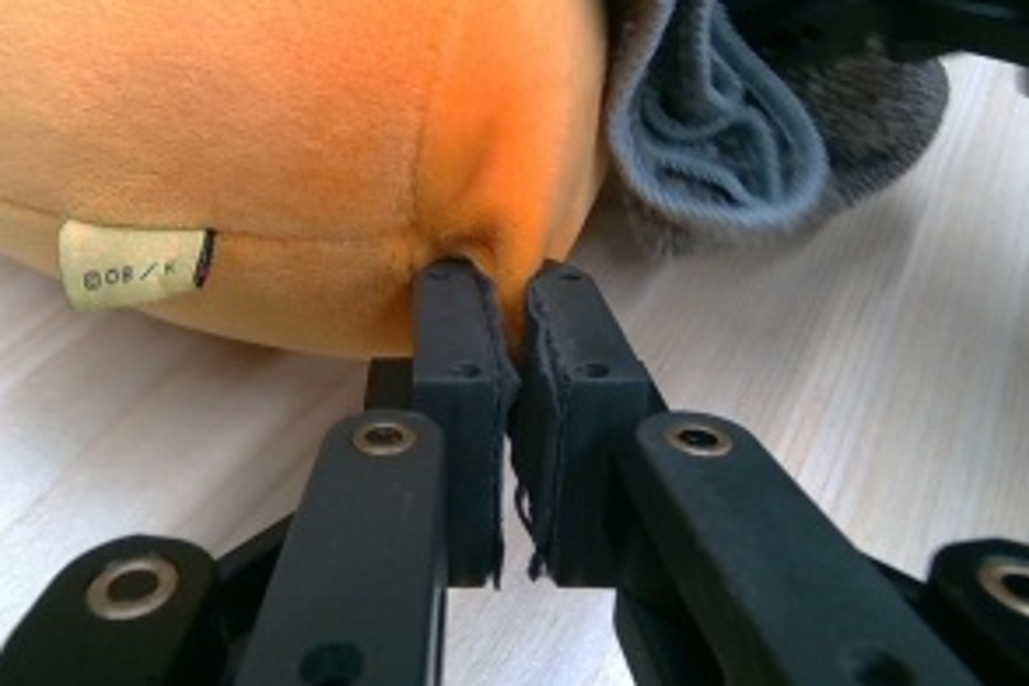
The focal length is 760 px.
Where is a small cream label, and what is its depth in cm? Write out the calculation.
Pixel: (127, 267)
Edge pixels: (61, 266), (208, 266)
Size in the image = 208 − 61 = 147 px
True size ≈ 1.8 cm
Distance = focal length × true size ÷ size in the image = 760 × 1.8 ÷ 147 = 9.3 cm
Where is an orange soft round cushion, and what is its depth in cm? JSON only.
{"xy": [271, 54], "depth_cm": 9.3}
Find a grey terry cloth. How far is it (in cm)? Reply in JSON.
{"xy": [757, 145], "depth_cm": 13.5}
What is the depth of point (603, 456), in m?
0.077
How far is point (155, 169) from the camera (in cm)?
9.8
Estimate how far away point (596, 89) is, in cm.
11.5
